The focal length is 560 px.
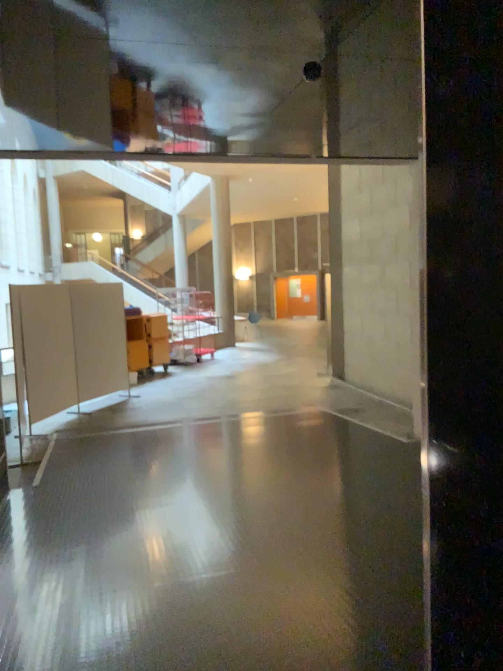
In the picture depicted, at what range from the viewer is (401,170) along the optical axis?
115cm

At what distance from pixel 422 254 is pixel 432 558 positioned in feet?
2.00

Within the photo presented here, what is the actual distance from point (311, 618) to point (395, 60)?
226 cm

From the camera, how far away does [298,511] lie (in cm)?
381

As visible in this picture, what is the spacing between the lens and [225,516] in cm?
376

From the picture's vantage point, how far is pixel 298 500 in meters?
3.97

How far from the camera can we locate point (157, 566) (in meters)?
3.09

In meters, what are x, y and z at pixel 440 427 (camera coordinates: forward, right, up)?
(1.06, 0.35, -0.18)

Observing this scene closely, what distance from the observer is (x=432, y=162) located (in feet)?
3.47

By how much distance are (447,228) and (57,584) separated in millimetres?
2786

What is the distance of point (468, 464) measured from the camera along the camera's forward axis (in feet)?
3.31

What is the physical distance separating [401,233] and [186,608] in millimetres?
2183

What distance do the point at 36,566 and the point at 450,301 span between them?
296 centimetres

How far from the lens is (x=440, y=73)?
3.34 feet

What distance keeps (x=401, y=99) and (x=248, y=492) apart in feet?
11.2

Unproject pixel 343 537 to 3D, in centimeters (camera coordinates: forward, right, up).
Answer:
(335, 54, -121)

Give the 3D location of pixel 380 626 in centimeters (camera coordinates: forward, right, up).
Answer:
(240, 54, -125)

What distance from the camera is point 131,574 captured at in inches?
118
